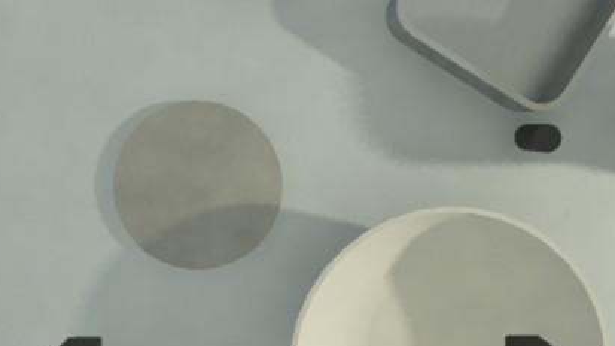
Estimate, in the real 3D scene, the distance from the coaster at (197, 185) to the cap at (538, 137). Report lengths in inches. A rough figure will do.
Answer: 8 in
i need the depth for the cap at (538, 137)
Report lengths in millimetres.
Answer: 332 mm
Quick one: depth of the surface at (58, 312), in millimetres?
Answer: 338 mm
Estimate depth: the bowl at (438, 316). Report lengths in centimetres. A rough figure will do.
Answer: 36 cm
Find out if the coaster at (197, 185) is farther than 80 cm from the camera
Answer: no
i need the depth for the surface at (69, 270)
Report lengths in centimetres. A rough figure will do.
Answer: 34 cm
